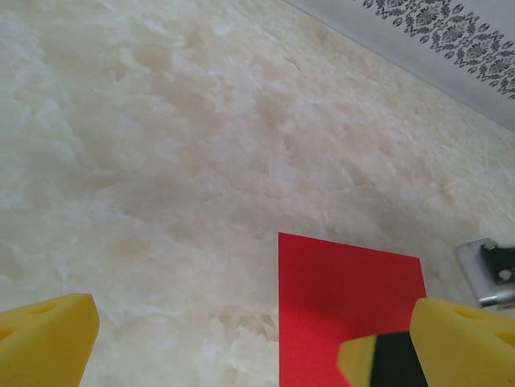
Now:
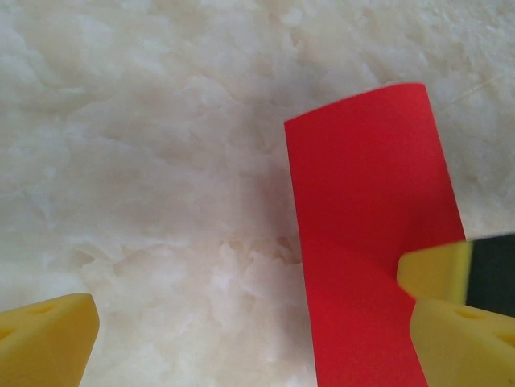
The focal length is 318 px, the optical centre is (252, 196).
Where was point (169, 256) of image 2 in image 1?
[165, 325]
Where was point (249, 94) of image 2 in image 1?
[247, 186]
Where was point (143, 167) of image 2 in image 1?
[152, 241]
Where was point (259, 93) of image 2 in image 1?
[255, 186]
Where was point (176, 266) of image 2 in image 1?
[170, 335]
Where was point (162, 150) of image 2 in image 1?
[170, 228]
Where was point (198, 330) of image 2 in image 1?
out of view
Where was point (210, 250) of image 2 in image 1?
[202, 322]
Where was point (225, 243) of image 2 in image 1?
[216, 317]
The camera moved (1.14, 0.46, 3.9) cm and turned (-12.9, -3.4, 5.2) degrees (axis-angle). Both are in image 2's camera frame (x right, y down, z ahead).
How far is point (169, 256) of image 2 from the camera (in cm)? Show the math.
In image 1: (165, 325)
Lens distortion: small
Corrected for the turn = (165, 325) rotated by (12.9, 3.4, -5.2) degrees = (198, 252)
Disparity in x = 198 - 169 = 29 px
Pixels from centre = 198 - 252 = -54 px
Depth = (focal length × move right - pixels from centre × move ahead) / disparity = (318 × 1.14 - (-54) × 3.9) / 29 = (362.52 - (-210.6)) / 29 = 573.12 / 29 = 19.8 cm
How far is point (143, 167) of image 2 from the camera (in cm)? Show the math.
In image 1: (152, 241)
Lens distortion: small
Corrected for the turn = (152, 241) rotated by (12.9, 3.4, -5.2) degrees = (174, 177)
Disparity in x = 174 - 143 = 31 px
Pixels from centre = 174 - 252 = -78 px
Depth = (focal length × move right - pixels from centre × move ahead) / disparity = (318 × 1.14 - (-78) × 3.9) / 31 = (362.52 - (-304.2)) / 31 = 666.72 / 31 = 21.5 cm
